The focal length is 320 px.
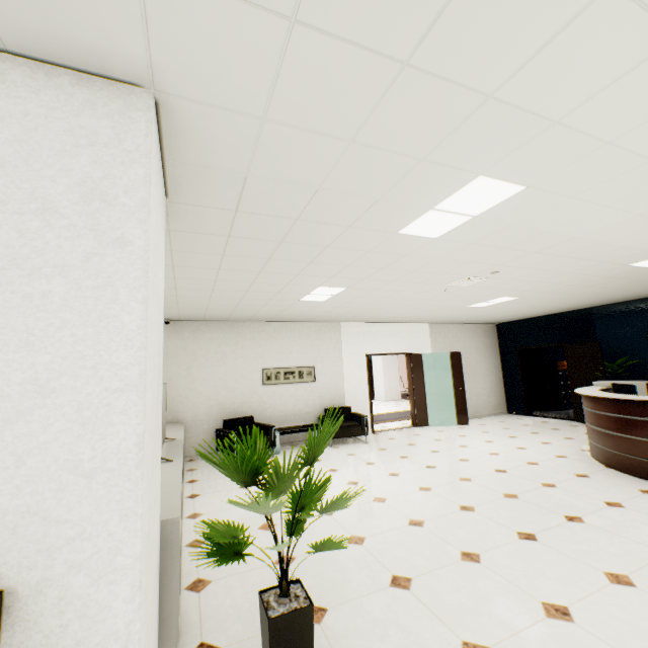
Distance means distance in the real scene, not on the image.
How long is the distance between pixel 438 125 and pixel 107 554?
2.42m

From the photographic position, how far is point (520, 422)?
903 centimetres

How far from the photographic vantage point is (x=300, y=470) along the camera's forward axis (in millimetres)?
1779

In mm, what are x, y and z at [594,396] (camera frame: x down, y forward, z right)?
(1175, 5258, 4395)

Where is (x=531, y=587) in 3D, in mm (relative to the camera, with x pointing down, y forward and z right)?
(2016, 2477, 1583)

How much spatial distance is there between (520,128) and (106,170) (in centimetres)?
210

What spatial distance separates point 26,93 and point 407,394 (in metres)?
19.6

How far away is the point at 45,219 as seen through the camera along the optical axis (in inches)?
48.3

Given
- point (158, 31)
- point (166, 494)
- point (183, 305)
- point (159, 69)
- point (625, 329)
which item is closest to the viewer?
point (158, 31)

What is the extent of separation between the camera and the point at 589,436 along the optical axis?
220 inches

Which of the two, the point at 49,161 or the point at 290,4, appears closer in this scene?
the point at 290,4

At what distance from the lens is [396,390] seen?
16.9m

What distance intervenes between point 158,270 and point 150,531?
127cm

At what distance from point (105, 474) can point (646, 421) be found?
6.19 meters

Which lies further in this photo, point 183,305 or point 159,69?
point 183,305

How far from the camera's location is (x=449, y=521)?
3.58 m

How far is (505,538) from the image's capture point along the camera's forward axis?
125 inches

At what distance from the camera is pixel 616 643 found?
6.43 ft

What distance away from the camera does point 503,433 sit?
7.77 m

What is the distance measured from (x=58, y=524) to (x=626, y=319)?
34.9 feet

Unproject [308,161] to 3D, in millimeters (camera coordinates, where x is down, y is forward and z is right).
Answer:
(-1003, 2000, -97)

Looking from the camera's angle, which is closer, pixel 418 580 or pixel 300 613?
pixel 300 613

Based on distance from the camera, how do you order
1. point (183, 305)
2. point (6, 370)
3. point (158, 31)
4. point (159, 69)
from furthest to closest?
point (183, 305), point (159, 69), point (158, 31), point (6, 370)
